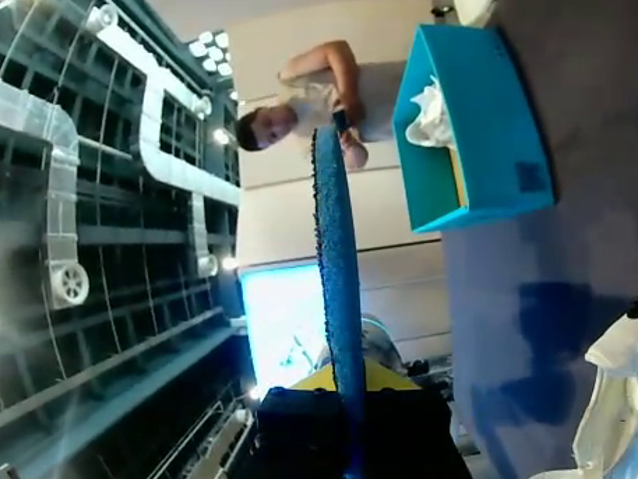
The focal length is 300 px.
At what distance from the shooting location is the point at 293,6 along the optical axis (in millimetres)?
1490

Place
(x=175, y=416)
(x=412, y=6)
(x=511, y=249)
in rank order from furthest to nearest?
(x=175, y=416) > (x=412, y=6) > (x=511, y=249)

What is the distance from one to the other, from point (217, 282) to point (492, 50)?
248.03 inches

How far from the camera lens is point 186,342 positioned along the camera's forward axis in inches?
193.07

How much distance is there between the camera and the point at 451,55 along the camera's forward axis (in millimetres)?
326

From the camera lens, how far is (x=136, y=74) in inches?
138.64

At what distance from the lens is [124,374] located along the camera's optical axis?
347.4 centimetres

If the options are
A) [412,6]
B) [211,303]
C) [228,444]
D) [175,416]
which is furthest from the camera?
[211,303]

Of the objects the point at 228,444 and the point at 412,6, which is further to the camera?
the point at 228,444

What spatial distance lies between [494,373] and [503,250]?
302 millimetres

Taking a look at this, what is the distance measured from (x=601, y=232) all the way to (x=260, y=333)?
6.327ft

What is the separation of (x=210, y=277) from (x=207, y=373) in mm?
1995

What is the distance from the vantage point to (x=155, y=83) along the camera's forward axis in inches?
149.64

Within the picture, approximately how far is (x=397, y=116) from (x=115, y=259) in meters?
4.524

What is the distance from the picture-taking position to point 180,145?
4.916m

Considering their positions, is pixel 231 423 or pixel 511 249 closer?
pixel 511 249

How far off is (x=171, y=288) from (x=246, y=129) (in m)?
4.696

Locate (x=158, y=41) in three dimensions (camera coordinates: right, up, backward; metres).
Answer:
(-2.909, 3.420, -3.680)

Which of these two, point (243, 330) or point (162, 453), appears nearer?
point (162, 453)

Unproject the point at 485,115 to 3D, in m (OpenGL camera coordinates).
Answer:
(0.212, 0.167, -0.316)

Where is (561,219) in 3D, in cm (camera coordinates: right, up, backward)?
(31.9, 3.0, -29.1)

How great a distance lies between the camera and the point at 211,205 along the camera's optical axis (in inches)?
226.59

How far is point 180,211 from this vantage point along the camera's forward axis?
522.9cm
